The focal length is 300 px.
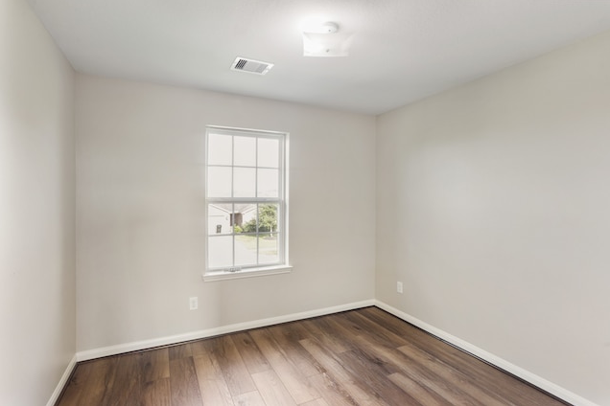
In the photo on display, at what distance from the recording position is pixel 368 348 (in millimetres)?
2789

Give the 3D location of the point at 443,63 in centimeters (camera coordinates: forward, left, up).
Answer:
(234, -108, 109)

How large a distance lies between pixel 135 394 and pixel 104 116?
2203 mm

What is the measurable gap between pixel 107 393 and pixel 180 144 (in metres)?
2.04

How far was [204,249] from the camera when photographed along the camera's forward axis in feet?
9.70

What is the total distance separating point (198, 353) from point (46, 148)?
1959 millimetres

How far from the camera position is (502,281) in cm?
245

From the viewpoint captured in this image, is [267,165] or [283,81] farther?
[267,165]

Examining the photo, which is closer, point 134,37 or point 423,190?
point 134,37

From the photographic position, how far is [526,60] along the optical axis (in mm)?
2269

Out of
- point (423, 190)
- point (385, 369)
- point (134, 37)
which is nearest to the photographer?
point (134, 37)

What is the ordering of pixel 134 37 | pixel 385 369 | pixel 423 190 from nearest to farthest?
pixel 134 37, pixel 385 369, pixel 423 190

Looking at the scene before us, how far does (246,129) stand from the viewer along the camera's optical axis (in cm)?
315

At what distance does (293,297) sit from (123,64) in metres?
2.72

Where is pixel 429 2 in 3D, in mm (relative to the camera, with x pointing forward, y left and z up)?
(1611, -666, 1077)

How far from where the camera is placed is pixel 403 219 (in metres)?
3.46

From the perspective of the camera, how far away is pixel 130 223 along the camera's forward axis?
2.67 metres

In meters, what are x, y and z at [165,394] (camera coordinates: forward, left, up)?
(2.11, 0.98, -1.34)

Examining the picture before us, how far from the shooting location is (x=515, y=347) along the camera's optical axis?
235cm

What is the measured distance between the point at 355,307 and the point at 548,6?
326 cm

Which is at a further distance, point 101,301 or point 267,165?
point 267,165

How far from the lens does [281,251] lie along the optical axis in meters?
3.42

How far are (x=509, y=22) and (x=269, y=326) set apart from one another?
3220 millimetres
